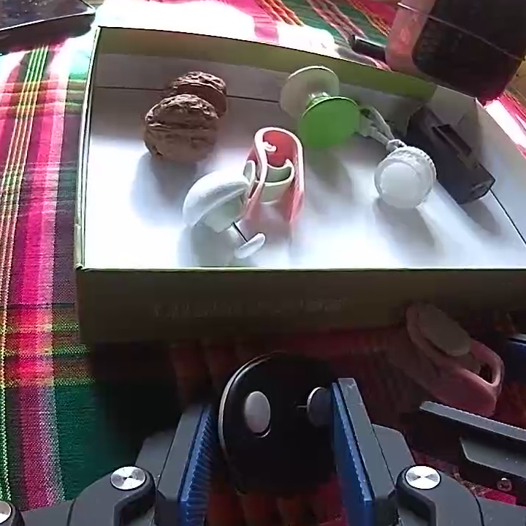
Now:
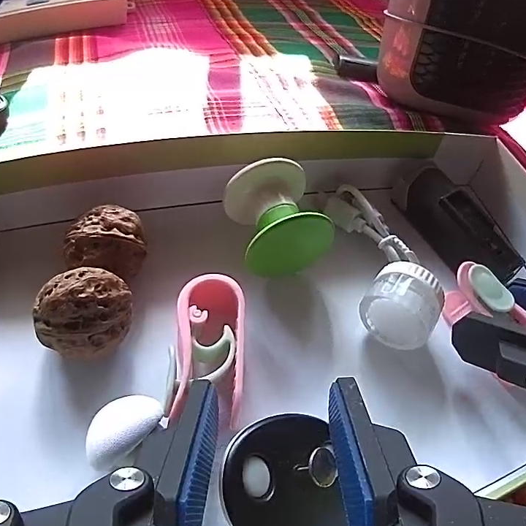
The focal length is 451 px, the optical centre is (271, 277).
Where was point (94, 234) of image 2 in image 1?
[194, 83]
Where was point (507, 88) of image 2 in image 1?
[489, 74]
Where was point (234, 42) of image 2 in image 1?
[271, 12]
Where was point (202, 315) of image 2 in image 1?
[272, 148]
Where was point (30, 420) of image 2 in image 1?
[123, 198]
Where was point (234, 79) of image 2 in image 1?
[273, 35]
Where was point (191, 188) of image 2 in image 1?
[253, 84]
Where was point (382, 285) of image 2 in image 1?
[394, 156]
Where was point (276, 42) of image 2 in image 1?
[303, 18]
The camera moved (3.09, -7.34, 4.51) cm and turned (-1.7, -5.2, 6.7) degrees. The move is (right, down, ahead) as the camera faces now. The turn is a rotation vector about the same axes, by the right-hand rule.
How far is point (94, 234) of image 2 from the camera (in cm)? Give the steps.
In image 1: (194, 83)
Lens distortion: too large to triangulate
Depth by eye ≈ 13.9 cm
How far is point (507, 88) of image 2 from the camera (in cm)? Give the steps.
In image 1: (489, 74)
Lens distortion: too large to triangulate
Depth by eye ≈ 24.7 cm
